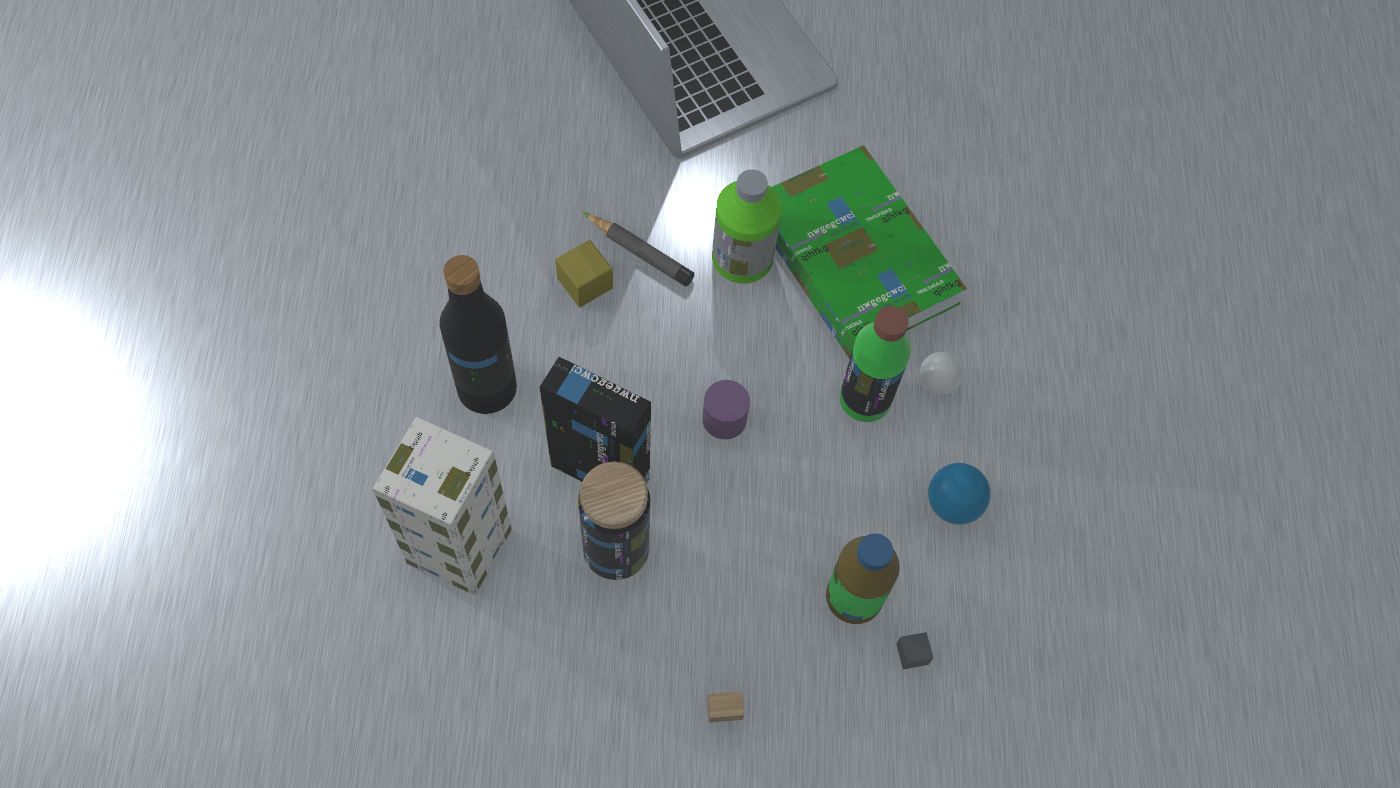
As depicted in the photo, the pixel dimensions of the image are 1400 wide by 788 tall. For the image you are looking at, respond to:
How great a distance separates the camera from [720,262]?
1.464m

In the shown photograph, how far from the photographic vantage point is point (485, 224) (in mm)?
1499

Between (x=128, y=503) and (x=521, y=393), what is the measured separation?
0.388m

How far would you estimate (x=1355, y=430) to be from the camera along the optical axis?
143.6cm

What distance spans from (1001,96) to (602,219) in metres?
0.483

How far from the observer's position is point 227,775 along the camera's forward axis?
49.00 inches

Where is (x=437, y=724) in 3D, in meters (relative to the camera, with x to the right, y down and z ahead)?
(-0.237, 0.298, 1.271)

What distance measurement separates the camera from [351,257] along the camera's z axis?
1.475 m

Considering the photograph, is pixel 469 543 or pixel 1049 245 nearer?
pixel 469 543

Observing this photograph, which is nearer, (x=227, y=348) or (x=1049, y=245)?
(x=227, y=348)

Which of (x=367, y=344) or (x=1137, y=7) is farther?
(x=1137, y=7)

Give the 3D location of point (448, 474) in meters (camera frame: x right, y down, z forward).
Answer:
(-0.208, 0.067, 1.168)

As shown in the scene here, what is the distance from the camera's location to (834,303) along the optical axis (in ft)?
4.715

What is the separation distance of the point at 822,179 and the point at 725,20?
0.823 ft

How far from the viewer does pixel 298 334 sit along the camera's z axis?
143.4 cm

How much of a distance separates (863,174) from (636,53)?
272mm

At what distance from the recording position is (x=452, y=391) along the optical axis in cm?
141.4
